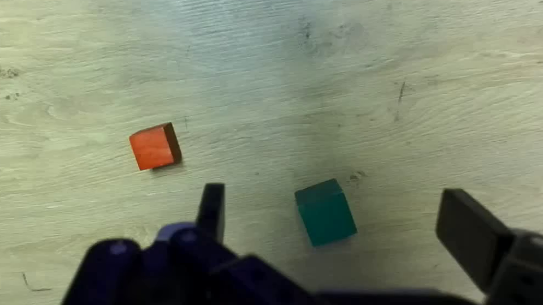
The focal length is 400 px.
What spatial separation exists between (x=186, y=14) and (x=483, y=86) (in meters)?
0.325

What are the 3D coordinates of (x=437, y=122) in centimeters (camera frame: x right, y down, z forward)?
(18.1, -3.3, 45.1)

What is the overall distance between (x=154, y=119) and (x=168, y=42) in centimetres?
8.5

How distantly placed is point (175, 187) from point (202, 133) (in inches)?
2.83

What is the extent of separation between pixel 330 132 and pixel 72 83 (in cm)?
28.8

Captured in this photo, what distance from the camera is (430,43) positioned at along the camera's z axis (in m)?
0.433

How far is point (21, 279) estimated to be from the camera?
476mm

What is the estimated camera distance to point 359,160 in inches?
17.99

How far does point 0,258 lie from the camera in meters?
0.470

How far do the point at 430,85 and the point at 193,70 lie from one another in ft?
0.836

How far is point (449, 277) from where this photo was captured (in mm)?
490

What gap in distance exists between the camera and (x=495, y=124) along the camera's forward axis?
1.484 ft

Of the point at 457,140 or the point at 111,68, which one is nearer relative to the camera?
the point at 111,68

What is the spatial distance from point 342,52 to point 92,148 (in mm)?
296

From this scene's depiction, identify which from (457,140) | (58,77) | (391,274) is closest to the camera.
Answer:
(58,77)

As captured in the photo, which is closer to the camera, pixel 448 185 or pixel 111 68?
pixel 111 68

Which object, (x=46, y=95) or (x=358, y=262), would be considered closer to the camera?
(x=46, y=95)

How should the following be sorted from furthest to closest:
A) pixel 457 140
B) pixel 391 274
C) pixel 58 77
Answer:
pixel 391 274, pixel 457 140, pixel 58 77

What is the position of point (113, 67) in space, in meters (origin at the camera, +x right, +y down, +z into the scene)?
(-0.171, -0.092, 0.428)

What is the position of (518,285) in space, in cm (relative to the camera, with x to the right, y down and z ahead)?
(5.5, 3.0, 9.2)

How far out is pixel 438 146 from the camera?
456 mm

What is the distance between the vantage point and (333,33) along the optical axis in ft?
1.406

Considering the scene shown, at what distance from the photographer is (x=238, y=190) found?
459 millimetres
